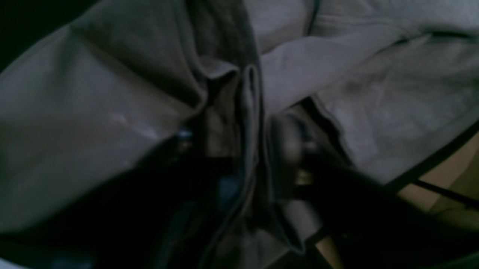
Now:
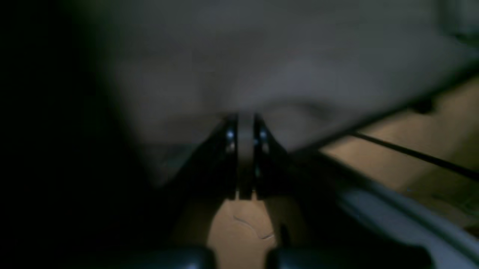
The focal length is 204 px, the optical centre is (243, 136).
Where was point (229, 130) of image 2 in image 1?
moved
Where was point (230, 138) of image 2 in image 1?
moved
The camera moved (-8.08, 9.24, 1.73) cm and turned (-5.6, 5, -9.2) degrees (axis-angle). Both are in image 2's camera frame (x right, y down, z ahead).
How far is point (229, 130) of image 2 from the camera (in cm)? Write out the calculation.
Same point in image 1: it moved, so can't triangulate
Depth by eye ≈ 9.1 cm
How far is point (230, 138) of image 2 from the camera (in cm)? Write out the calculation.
Same point in image 1: it moved, so can't triangulate
Depth by eye ≈ 8.9 cm
